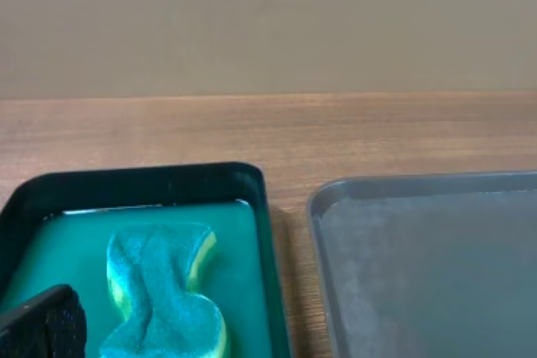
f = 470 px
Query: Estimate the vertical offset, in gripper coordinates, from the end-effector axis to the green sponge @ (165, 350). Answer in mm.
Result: down by 130 millimeters
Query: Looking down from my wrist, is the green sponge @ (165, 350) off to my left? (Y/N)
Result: Y
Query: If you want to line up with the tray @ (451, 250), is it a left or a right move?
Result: right
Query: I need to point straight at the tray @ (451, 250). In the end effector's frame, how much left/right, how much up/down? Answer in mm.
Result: right by 103 millimeters, then down by 161 millimeters
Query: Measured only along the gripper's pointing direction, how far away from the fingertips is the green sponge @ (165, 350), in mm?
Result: around 99 millimeters
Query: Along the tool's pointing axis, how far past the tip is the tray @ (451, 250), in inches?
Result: around 8.6 inches
